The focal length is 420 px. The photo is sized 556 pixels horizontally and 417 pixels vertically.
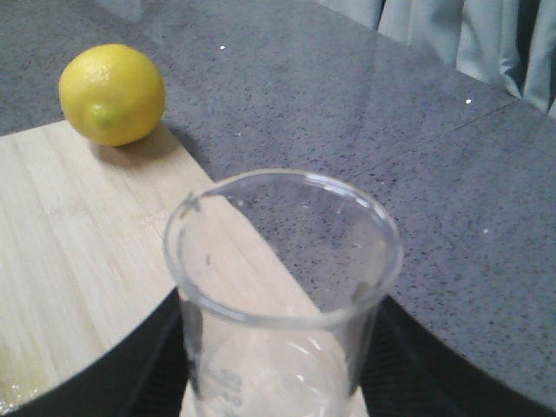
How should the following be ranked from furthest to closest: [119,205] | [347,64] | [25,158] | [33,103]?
[347,64], [33,103], [25,158], [119,205]

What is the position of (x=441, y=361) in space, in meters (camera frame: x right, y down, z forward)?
(0.029, 0.030, 0.078)

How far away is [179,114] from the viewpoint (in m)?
0.374

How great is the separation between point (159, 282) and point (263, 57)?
318mm

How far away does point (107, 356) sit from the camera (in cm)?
7.9

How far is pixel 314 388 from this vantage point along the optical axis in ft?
0.249

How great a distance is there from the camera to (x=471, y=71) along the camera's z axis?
1.511 feet

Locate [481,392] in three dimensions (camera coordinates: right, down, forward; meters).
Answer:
(0.032, 0.031, 0.068)

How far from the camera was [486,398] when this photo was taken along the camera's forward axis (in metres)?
0.067

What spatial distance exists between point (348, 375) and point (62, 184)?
0.809ft

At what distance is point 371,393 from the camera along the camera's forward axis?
0.102 metres

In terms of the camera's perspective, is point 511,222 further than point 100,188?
Yes

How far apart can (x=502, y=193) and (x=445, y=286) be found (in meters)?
0.110

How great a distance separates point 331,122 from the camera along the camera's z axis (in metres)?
0.377

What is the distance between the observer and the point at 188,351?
0.102 metres

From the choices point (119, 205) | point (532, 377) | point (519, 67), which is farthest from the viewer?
point (519, 67)

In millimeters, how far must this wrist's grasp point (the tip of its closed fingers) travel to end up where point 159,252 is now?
137

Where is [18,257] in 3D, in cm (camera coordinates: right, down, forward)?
(-14.0, 3.1, 22.9)

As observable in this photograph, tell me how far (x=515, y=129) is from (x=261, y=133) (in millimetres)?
227

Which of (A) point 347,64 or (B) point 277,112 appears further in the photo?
(A) point 347,64

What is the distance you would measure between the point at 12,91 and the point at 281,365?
0.417 metres

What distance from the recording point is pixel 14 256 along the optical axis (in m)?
0.229

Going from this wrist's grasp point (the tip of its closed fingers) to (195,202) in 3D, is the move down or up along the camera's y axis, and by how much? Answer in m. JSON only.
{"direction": "up", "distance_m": 0.031}

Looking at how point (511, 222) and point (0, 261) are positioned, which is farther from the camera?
point (511, 222)

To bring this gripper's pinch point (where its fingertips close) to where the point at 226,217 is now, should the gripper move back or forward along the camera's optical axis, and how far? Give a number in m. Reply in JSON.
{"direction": "back", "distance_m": 0.030}

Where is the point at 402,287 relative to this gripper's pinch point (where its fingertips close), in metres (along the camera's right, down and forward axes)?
(0.070, 0.020, 0.131)

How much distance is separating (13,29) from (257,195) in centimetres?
52.9
